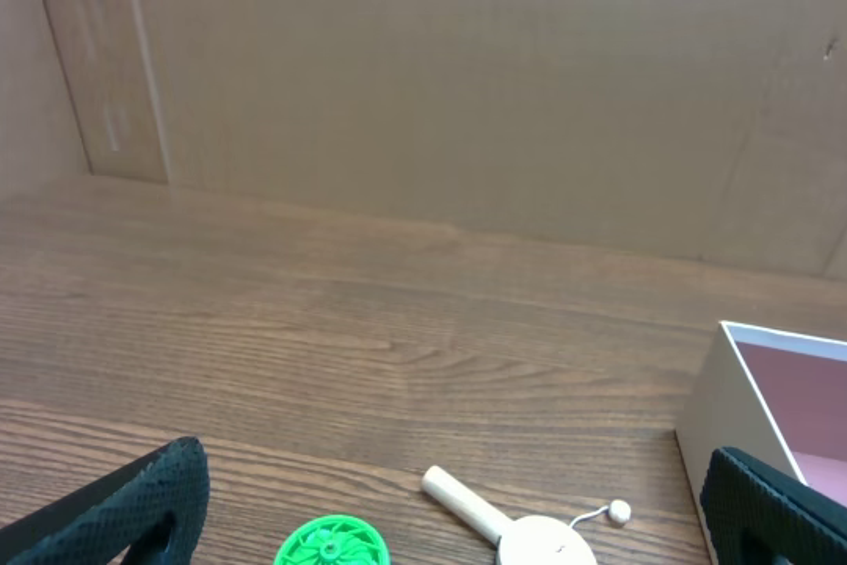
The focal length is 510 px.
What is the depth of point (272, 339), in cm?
39.5
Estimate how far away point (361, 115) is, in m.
0.569
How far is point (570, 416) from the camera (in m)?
0.357
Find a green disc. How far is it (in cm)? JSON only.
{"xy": [338, 540], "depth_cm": 23.5}
